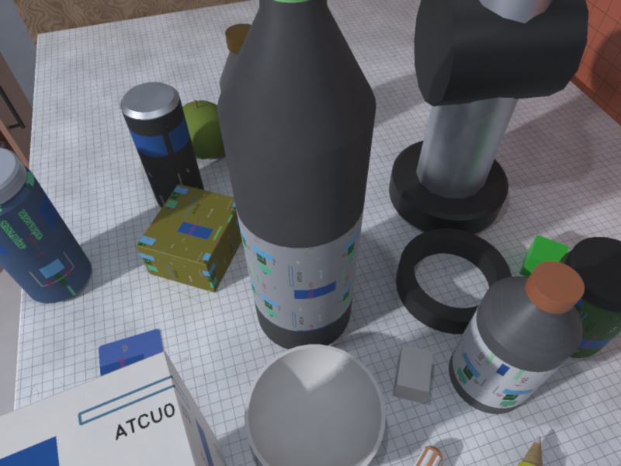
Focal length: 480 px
- the can seen at (161, 137) z-depth: 43.5 cm.
- which farther the bowl seen at (314, 409) vs the bottle seen at (518, 338): The bowl.
- measured depth of point (26, 266): 39.9 cm.
